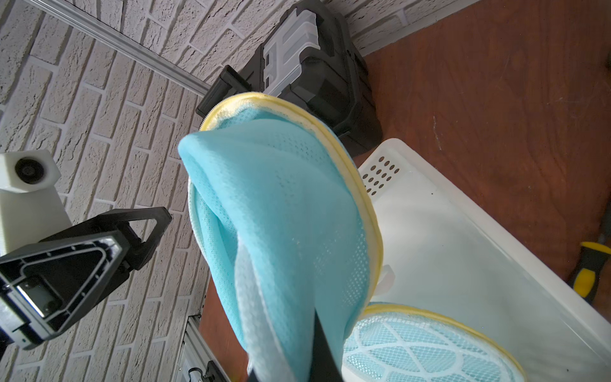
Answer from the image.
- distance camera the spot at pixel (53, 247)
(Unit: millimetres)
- Somewhere near 153mm.
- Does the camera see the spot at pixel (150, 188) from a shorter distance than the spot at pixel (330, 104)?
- no
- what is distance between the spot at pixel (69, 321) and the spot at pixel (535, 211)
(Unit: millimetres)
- The distance is about 426mm.
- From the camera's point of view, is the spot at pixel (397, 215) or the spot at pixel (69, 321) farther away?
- The spot at pixel (397, 215) lies farther out.
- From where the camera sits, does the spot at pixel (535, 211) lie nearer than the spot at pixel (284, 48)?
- yes
